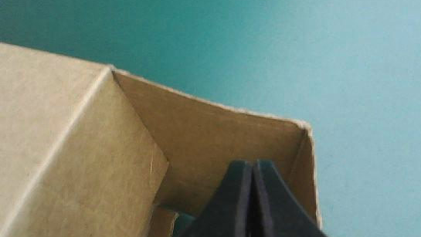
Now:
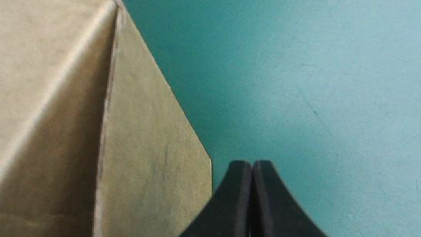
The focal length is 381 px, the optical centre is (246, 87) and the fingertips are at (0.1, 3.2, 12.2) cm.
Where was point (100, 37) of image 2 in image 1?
[102, 88]
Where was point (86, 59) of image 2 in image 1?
[93, 102]
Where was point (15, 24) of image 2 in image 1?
[49, 80]
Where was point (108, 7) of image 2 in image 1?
[106, 71]
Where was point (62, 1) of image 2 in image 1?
[78, 67]
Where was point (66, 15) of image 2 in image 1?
[81, 75]
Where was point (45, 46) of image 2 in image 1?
[68, 91]
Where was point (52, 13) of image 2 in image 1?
[72, 74]
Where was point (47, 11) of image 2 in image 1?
[69, 72]
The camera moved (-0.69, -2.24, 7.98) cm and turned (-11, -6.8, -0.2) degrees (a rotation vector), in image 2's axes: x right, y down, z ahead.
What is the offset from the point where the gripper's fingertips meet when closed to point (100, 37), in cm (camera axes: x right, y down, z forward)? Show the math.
In image 1: (102, 88)
Lens distortion: small
Without the rotation = (102, 88) rotated by (11, 6.8, 0.2) degrees = (150, 15)
Parallax in x = 150 - 100 = 50 px
Pixels from centre = 150 - 246 = -96 px
Depth = (focal length * move right - pixels from centre * move ahead) / parallax = (381 * (-0.69) - (-96) * 7.98) / 50 = (-262.89 - (-766.08)) / 50 = 503.19 / 50 = 10.1 cm
Right of the camera = (x - centre x) * depth / focal length = (100 - 246) * 10.1 / 381 = -3.9 cm
Down from the camera = (y - centre y) * depth / focal length = (37 - 87) * 10.1 / 381 = -1.3 cm
From the fingertips = (right, down, depth) - fingertips = (-3.9, -1.3, 10.1) - (0.1, 3.2, 12.2) = (-4.0, -4.5, -2.1) cm
Would closing now pinch that exact spot? no
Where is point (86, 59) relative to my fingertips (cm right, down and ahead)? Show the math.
In image 1: (93, 102)
Lens distortion: small
Without the rotation = (93, 102) rotated by (11, 6.8, 0.2) degrees = (142, 29)
Parallax in x = 142 - 86 = 56 px
Pixels from centre = 142 - 246 = -104 px
Depth = (focal length * move right - pixels from centre * move ahead) / parallax = (381 * (-0.69) - (-104) * 7.98) / 56 = (-262.89 - (-829.92)) / 56 = 567.03 / 56 = 10.1 cm
Right of the camera = (x - centre x) * depth / focal length = (86 - 246) * 10.1 / 381 = -4.2 cm
Down from the camera = (y - centre y) * depth / focal length = (59 - 87) * 10.1 / 381 = -0.7 cm
From the fingertips = (right, down, depth) - fingertips = (-4.2, -0.7, 10.1) - (0.1, 3.2, 12.2) = (-4.3, -3.9, -2.1) cm
Would closing now pinch that exact spot? no
